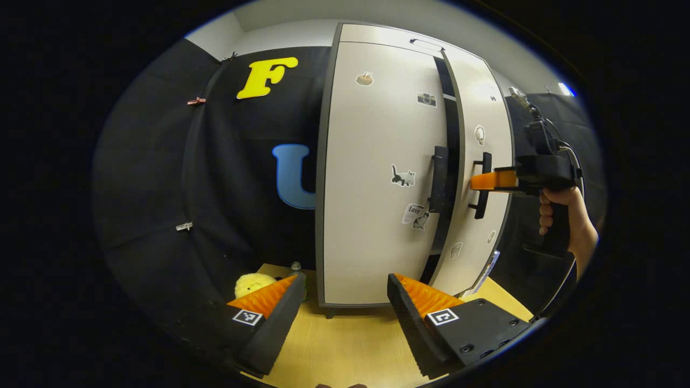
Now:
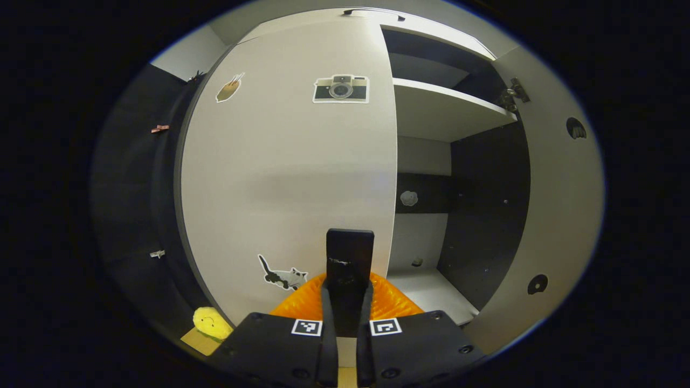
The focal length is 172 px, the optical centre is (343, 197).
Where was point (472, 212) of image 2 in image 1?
hidden
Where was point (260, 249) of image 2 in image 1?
[394, 162]
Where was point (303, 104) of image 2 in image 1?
[413, 103]
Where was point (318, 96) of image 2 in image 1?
[418, 101]
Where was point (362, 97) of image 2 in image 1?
[434, 105]
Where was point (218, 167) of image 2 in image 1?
[370, 121]
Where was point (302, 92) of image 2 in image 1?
[411, 97]
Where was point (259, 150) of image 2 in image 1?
[396, 118]
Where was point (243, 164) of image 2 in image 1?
[388, 122]
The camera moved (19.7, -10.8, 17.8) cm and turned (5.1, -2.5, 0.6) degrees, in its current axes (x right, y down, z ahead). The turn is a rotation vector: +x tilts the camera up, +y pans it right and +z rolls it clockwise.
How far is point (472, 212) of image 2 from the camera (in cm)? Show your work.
Same point in image 1: hidden, so can't triangulate
Depth by eye ≈ 32.9 cm
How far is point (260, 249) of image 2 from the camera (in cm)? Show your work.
Same point in image 1: (394, 162)
Lens distortion: too large to triangulate
Depth by eye ≈ 14.9 cm
